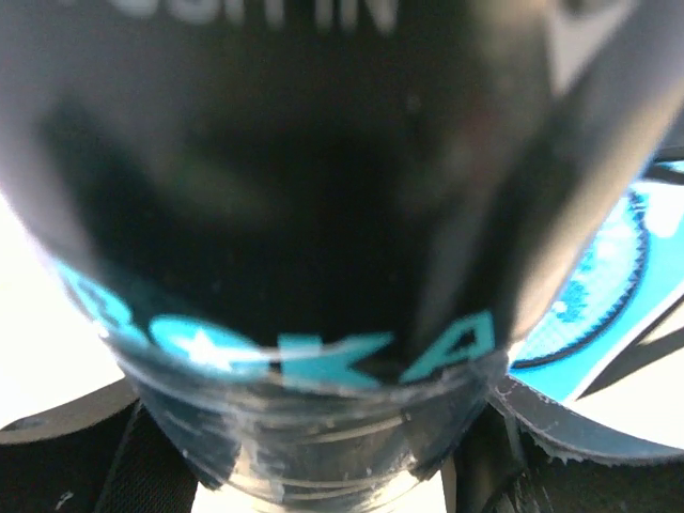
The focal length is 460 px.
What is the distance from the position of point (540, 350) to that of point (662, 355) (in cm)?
12.2

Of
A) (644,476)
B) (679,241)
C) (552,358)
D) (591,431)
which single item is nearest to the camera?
(644,476)

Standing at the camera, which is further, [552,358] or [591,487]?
[552,358]

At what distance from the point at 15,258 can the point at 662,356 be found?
0.632 metres

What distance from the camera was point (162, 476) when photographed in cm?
9.3

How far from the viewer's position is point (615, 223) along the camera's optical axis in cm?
43.1

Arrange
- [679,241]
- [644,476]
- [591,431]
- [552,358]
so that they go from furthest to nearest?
[679,241], [552,358], [591,431], [644,476]

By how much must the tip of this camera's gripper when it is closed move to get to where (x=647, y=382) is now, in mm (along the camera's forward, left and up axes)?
(257, -282, -89)

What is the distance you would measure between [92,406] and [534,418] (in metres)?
0.079

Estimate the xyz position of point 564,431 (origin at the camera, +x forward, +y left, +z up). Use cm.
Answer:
(7.1, -3.5, -2.8)

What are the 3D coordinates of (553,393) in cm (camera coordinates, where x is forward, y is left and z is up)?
(38.9, -18.4, -11.9)

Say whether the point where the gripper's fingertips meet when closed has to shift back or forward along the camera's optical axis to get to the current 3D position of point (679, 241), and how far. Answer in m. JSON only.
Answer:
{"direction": "forward", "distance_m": 0.280}

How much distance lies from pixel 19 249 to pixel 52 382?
0.460 feet

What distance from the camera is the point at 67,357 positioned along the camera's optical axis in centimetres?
43.7

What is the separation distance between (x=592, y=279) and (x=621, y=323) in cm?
4.7

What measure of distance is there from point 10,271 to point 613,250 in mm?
588

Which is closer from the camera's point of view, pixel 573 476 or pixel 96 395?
pixel 573 476

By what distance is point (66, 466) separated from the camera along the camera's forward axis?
6.2cm

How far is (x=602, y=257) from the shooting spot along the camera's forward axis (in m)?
0.422

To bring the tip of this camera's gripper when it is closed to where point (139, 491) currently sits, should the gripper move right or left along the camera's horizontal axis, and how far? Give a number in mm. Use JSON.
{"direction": "left", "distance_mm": 34}

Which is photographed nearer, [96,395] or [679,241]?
[96,395]

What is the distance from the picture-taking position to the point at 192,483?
108 mm

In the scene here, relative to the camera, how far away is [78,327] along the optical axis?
0.445 m

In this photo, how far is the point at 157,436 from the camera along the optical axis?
0.292ft

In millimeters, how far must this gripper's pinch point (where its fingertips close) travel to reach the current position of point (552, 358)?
318

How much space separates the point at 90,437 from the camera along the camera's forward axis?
2.65 inches

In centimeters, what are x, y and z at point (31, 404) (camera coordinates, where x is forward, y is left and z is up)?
(42.7, 28.4, -13.6)
